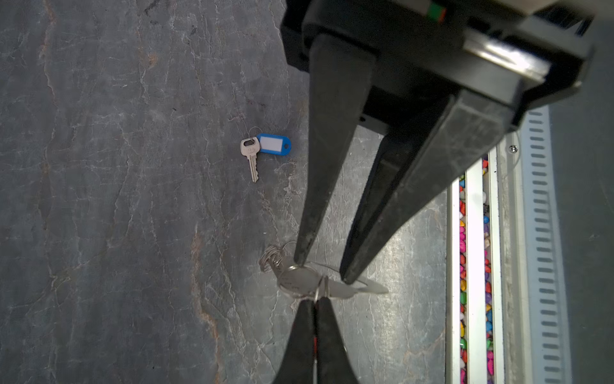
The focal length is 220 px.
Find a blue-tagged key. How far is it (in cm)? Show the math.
Pixel: (276, 144)
Endpoints: (259, 142), (291, 146)
Size in pixels = sqrt((291 - 259)^2 + (146 - 142)^2) = 32 px
True size: about 3.9 cm
Distance = focal length * true size / size in pixels = 220 * 3.9 / 32 = 26.8 cm
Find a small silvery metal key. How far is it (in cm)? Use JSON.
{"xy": [250, 144], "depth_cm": 27.1}
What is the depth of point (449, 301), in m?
0.253
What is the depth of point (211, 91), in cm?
28.3
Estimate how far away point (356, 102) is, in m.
0.071
